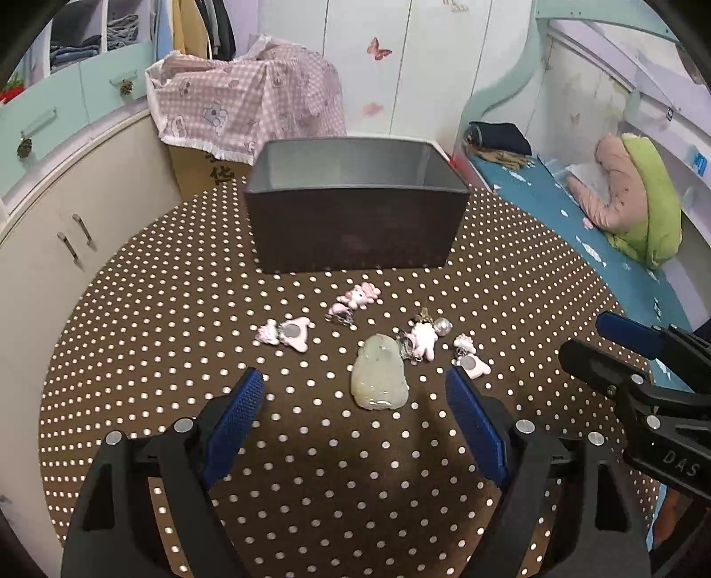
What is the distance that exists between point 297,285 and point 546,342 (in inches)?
7.50

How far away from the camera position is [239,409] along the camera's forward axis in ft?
0.283

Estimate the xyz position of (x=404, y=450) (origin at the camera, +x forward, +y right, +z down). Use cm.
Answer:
(12.5, 2.5, 7.8)

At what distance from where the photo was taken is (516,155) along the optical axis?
3.570 ft

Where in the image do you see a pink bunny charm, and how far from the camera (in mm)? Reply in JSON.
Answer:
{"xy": [361, 296], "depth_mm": 177}

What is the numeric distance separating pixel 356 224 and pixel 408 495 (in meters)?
0.158

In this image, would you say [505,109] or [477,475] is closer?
[477,475]

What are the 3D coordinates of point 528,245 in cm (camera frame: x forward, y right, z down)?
(24.2, 17.8, -5.4)

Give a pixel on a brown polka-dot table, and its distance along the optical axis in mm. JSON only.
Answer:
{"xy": [177, 311], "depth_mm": 167}

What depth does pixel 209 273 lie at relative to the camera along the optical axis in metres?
0.192

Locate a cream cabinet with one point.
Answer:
[66,231]

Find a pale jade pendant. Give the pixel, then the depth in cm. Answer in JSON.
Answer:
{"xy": [379, 378], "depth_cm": 14.1}

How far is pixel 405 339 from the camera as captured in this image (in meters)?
0.162

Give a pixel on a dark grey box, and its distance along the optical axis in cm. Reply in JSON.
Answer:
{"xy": [355, 218], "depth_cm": 16.5}

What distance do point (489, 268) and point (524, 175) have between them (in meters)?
1.273

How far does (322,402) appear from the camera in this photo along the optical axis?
0.139 metres

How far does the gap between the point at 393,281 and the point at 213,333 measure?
12.8 centimetres

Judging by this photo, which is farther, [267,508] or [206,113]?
[206,113]

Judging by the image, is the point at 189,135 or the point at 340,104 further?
the point at 340,104

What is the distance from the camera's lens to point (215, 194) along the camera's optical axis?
0.266 metres

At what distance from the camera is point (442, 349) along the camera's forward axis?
0.163m

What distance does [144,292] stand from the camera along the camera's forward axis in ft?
0.573

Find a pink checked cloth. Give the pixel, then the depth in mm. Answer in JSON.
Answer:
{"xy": [249, 98], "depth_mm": 575}
